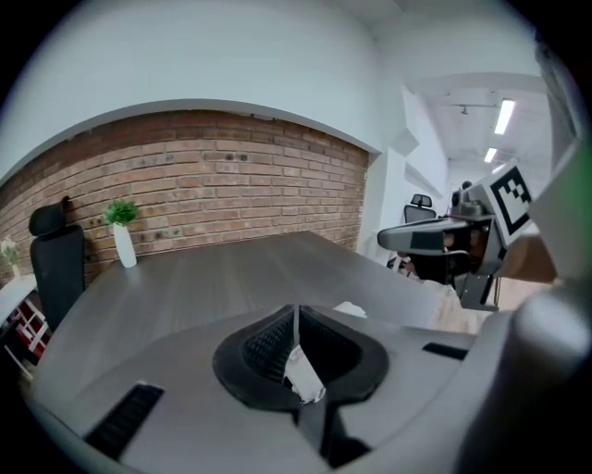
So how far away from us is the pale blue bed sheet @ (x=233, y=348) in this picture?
This image doesn't seem to have a pale blue bed sheet in it.
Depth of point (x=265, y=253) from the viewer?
Point (x=265, y=253) sits about 62.0 cm away.
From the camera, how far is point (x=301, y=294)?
Close to 37.8 cm.
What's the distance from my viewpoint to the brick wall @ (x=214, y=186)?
Close to 60.2 cm.
